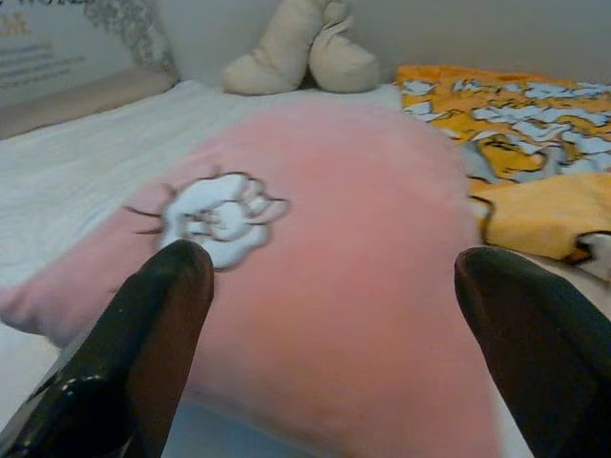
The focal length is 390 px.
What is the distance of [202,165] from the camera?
0.256 metres

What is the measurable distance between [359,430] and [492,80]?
3.666ft

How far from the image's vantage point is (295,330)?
0.579 ft

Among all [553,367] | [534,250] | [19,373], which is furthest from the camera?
[534,250]

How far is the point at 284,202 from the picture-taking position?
22.5 cm

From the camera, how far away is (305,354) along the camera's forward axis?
173 mm

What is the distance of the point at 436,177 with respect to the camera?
0.880ft

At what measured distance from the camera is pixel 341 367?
0.171 metres

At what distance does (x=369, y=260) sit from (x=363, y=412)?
0.071 metres

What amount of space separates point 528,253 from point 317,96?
798mm

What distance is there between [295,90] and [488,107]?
529 millimetres

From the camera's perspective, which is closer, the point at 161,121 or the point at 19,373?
the point at 19,373

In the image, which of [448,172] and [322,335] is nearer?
[322,335]

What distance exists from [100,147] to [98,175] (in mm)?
154

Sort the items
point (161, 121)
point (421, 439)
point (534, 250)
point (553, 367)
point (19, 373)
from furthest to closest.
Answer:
point (161, 121), point (534, 250), point (19, 373), point (421, 439), point (553, 367)

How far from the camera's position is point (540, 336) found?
0.071 metres

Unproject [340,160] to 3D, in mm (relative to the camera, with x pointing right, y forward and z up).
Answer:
(24, 262, 45)

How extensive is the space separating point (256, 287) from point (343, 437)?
0.076 meters

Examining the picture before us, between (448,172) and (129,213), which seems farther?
(448,172)

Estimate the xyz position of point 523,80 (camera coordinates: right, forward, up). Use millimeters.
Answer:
(598, 1054, 403)

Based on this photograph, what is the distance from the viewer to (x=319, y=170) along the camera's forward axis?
25.2 cm

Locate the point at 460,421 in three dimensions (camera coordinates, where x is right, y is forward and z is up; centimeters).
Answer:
(7.0, 17.4, -8.7)

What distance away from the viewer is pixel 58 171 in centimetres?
62.3
